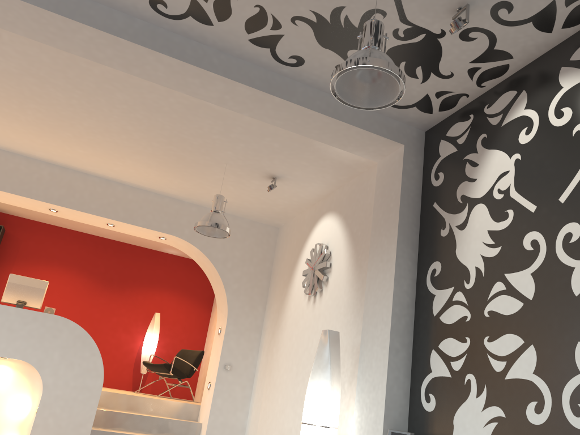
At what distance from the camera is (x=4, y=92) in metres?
4.71

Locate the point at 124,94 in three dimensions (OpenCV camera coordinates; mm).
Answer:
(-1459, -1089, 4438)

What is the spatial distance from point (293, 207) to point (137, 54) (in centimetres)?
322

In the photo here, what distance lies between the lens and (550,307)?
2682 millimetres

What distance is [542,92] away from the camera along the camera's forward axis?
3160 millimetres

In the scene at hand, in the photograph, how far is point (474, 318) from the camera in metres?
3.17

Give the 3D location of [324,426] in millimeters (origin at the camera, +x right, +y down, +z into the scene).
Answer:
(256, 1560, 3755)

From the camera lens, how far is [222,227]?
5.05m

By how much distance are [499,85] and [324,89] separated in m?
1.28

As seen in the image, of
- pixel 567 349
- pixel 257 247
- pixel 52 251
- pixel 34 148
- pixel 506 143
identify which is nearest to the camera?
pixel 567 349

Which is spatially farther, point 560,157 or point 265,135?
point 265,135

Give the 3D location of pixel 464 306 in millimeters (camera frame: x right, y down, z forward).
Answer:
(1140, 580, 3287)

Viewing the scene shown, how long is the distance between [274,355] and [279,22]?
402 centimetres

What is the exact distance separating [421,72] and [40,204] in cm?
480

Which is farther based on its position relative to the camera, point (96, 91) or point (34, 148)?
point (34, 148)

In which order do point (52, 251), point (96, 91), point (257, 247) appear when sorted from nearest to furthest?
point (96, 91), point (257, 247), point (52, 251)

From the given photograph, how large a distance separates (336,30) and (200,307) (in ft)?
23.2

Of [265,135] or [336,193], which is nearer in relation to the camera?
[265,135]

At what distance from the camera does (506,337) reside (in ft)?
9.51

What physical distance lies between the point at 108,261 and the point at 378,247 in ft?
20.8

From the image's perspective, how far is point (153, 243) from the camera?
8.96 m

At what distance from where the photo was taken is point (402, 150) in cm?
415

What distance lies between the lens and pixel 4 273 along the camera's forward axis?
830cm
